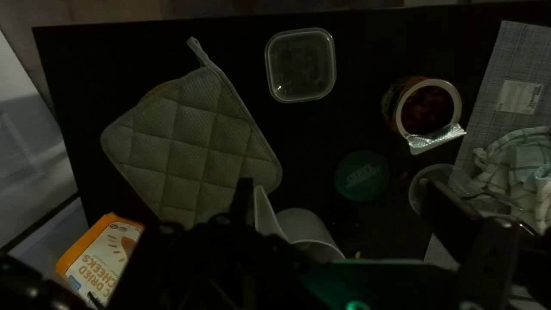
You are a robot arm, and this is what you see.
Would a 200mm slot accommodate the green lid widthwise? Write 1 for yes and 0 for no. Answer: 1
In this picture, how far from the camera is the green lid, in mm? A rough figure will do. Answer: 492mm.
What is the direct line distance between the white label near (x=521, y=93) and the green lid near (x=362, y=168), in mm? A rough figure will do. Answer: 252mm.
